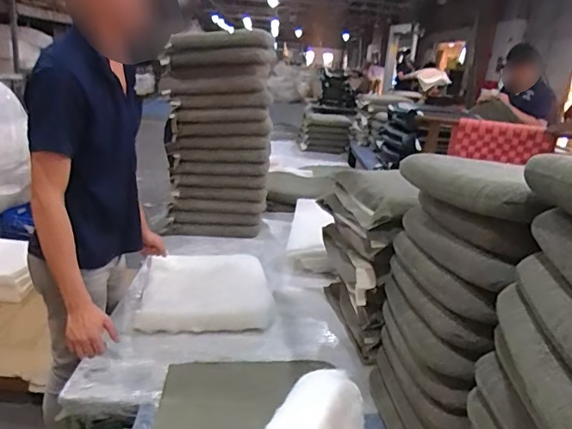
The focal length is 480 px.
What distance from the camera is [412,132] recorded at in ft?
8.757

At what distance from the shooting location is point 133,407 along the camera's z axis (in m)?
1.132

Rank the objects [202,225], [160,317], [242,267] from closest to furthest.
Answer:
1. [160,317]
2. [242,267]
3. [202,225]

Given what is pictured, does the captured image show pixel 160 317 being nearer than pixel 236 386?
No

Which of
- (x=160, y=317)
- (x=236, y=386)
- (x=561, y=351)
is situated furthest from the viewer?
(x=160, y=317)

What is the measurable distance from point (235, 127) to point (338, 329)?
1.035 meters

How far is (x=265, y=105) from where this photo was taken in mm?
2113

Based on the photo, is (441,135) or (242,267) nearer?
(242,267)

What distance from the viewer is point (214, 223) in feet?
7.484

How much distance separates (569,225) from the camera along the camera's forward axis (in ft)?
1.964

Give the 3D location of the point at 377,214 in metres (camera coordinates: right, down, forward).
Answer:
(0.235, 0.001, 1.231)

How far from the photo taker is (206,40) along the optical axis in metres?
1.998

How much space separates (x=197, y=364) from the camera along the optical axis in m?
1.282

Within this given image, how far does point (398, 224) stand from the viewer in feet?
3.948

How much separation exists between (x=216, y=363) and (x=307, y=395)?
759mm

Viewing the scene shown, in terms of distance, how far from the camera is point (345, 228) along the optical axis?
58.70 inches

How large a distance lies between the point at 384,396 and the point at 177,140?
1.446 meters

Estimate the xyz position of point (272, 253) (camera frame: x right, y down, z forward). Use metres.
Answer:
(-0.059, 0.170, 2.071)

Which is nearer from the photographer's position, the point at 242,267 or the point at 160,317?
the point at 160,317

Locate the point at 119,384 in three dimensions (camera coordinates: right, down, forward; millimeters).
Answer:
(-414, 422, 1178)

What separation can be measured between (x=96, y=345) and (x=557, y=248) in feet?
3.508

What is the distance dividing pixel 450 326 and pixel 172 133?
157.9cm

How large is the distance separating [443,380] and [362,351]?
49.7 centimetres
